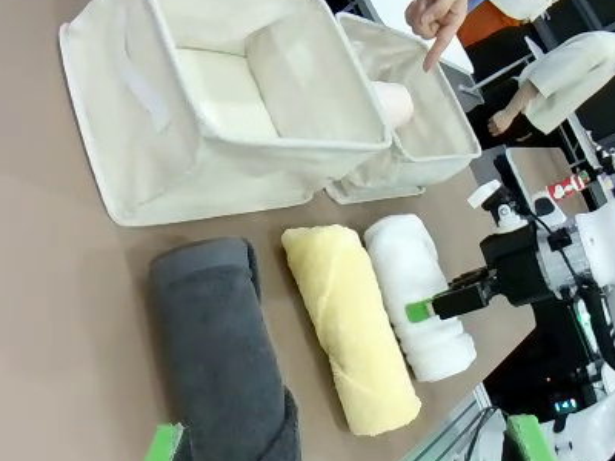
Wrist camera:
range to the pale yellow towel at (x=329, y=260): 0.547 metres
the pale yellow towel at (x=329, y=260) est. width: 0.069 metres
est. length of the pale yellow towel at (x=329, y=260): 0.212 metres
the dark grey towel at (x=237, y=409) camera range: 0.383 metres
